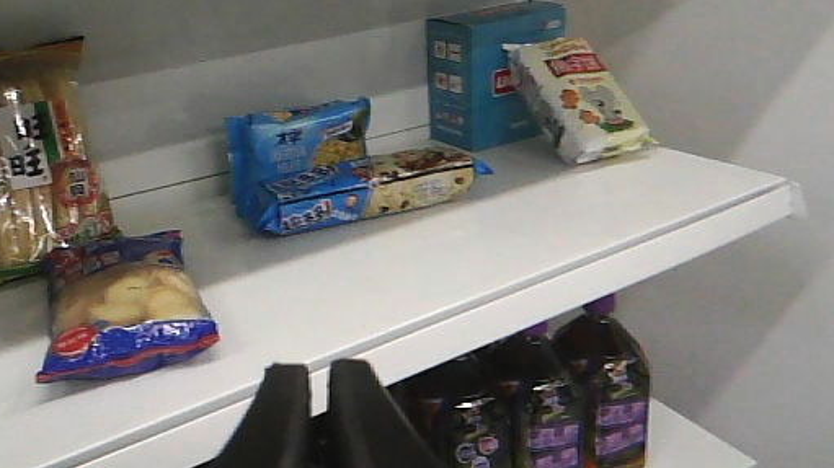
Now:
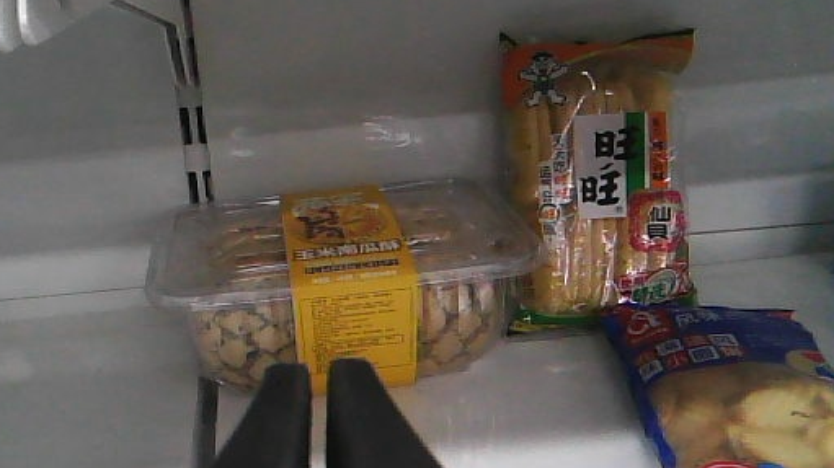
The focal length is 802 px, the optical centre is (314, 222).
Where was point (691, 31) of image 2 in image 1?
[81, 37]
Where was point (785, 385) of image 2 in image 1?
[135, 273]
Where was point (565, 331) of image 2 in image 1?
[23, 280]
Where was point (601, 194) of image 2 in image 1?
[29, 168]
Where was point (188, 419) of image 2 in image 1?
out of view
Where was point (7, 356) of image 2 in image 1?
out of view
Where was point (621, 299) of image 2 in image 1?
[58, 245]
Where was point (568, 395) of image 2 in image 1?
[9, 322]
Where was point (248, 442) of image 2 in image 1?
on the gripper
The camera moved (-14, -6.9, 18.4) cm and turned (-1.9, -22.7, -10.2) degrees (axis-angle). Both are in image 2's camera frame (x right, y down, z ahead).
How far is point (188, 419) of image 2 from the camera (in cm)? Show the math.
Same point in image 1: out of view, so can't triangulate
Depth ~ 50.8 cm
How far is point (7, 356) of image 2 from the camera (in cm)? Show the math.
Same point in image 1: out of view, so can't triangulate
Depth ~ 59.1 cm
